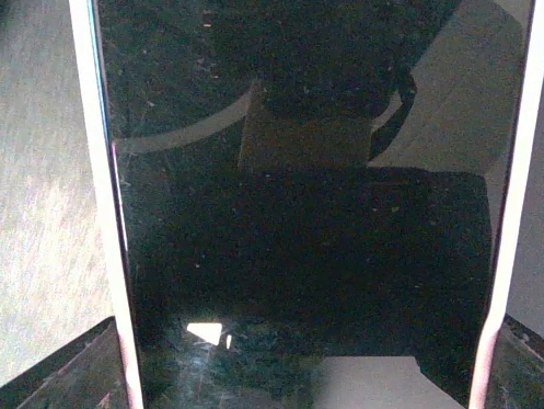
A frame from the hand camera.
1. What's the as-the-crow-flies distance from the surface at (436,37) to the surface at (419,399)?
0.074 m.
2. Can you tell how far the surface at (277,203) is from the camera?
0.081 m.
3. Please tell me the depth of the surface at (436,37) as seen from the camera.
0.071 m.
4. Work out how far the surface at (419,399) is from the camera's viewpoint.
0.093 m.
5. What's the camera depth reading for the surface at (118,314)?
0.089 m.
